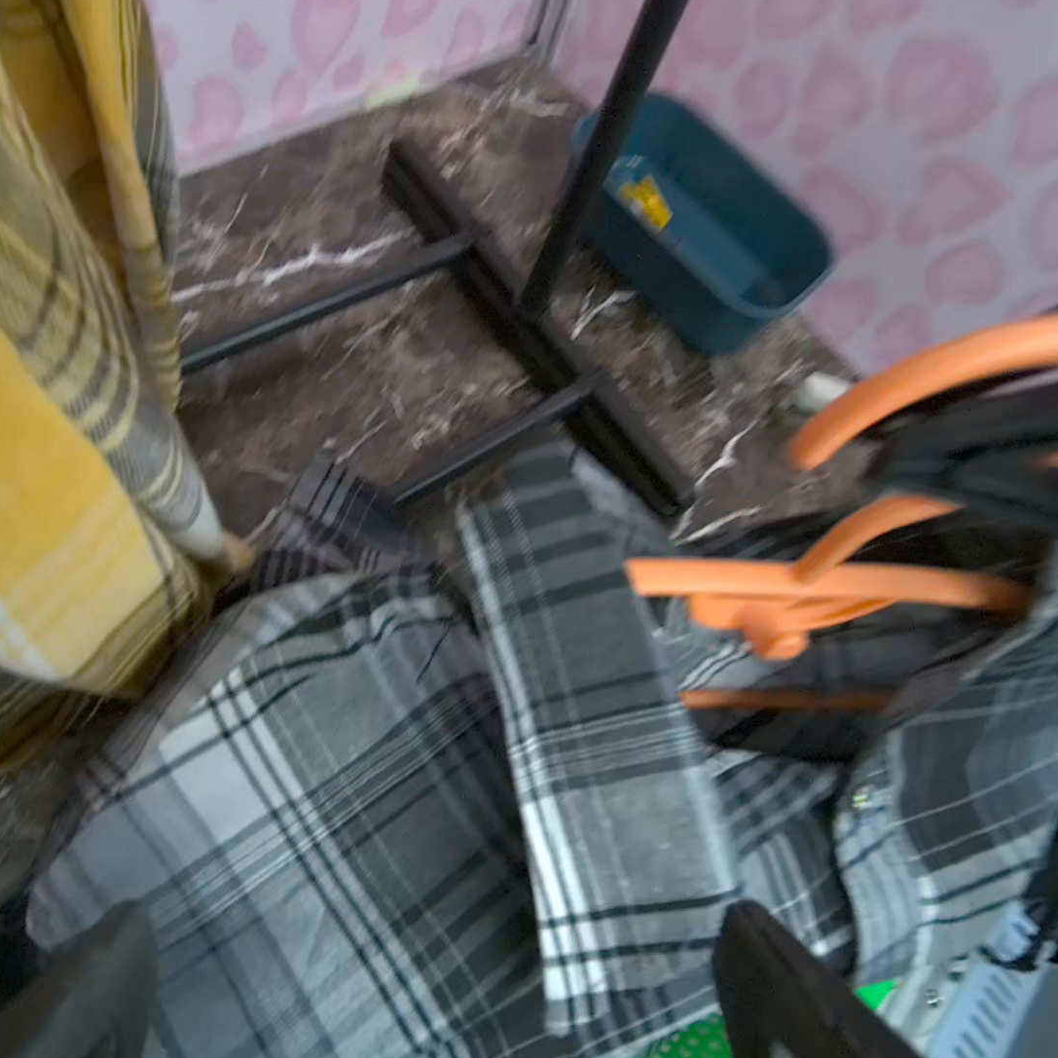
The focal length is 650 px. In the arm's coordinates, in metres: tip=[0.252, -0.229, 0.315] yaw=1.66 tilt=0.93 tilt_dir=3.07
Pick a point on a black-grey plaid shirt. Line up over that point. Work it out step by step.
Black-grey plaid shirt: pixel (433, 834)
Going straight down, the gripper lands at: (365, 913)
Offset right in the image ≈ 0.019 m
Offset up in the image ≈ 0.018 m
Image right, in the arm's axes = (cos(yaw), sin(yaw)) = (cos(1.66), sin(1.66)) = (-0.089, 0.996)
Image up, in the arm's axes = (-sin(yaw), cos(yaw)) = (-0.996, -0.089)
Move = offset right · image right + offset up · image up = 0.019 · (-0.089, 0.996) + 0.018 · (-0.996, -0.089) = (-0.020, 0.017) m
Target = tip + move = (0.252, -0.229) + (-0.020, 0.017) = (0.232, -0.212) m
Distance to move = √((-0.020)² + 0.017²) = 0.026 m
Lined up before moving (within 0.02 m)? 0.026 ≥ 0.02, so no
